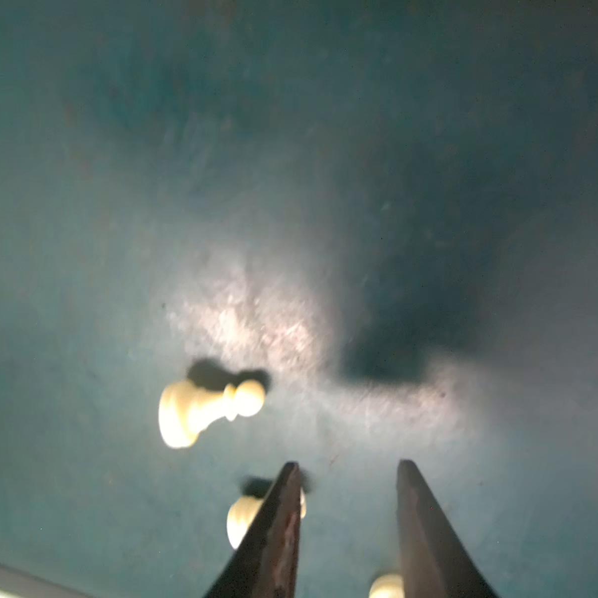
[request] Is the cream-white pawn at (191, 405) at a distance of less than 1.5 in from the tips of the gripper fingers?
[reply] No.
